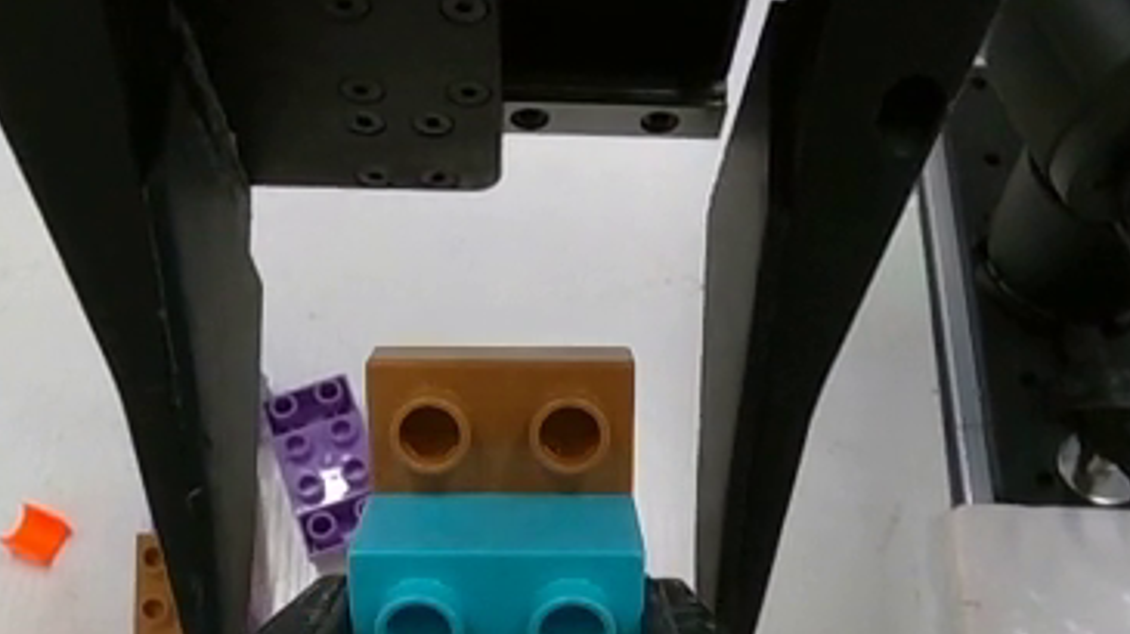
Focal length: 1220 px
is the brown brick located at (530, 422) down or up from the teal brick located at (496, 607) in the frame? Up.
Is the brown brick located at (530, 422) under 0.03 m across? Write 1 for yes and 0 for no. 1
